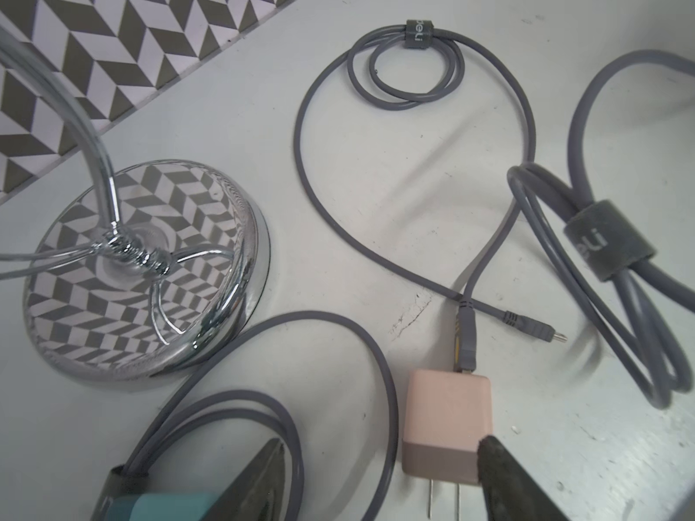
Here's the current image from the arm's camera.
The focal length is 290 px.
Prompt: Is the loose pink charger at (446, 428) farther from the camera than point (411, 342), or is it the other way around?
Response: point (411, 342)

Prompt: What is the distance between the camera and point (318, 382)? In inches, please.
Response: 6.9 in

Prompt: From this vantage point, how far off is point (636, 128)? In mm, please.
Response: 216 mm

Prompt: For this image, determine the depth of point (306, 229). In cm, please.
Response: 21.9 cm

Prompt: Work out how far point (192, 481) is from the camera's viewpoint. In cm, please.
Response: 16.2 cm

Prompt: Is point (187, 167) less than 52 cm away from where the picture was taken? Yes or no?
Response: yes

